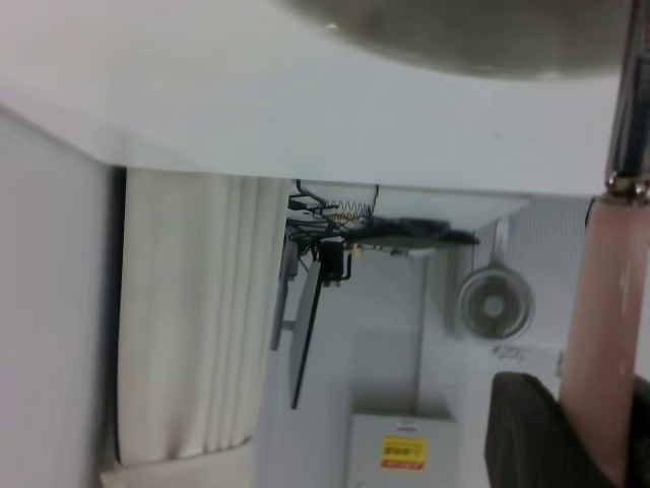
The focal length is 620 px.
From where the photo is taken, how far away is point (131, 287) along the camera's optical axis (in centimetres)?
70.5

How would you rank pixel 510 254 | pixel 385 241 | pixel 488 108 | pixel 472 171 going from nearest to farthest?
pixel 488 108
pixel 472 171
pixel 385 241
pixel 510 254

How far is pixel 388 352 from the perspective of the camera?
267.0 centimetres

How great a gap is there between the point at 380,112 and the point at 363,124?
35mm

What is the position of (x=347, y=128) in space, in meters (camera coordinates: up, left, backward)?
(0.093, -0.022, -0.477)

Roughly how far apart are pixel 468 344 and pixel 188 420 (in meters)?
2.054

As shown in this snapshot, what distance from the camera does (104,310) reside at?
71.9 centimetres

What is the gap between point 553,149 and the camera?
47.9 centimetres

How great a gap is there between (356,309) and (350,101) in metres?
2.311

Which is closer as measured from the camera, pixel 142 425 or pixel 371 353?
pixel 142 425

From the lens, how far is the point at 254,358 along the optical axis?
2.555 feet

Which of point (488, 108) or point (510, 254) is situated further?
point (510, 254)

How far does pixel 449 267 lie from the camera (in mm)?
2641

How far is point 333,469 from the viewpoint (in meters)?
2.668

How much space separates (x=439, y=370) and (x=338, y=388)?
43.8 centimetres

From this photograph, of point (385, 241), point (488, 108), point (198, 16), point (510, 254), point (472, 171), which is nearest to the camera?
point (198, 16)

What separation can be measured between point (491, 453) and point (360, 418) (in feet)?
8.581

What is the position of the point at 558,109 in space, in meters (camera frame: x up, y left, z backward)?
(0.088, -0.150, -0.392)

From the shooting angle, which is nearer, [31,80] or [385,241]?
[31,80]

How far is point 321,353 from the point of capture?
2.701m

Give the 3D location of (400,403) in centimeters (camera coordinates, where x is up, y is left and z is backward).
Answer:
(-65.8, -34.7, -264.8)

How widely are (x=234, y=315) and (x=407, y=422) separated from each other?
80.27 inches

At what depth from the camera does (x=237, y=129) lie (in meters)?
0.505
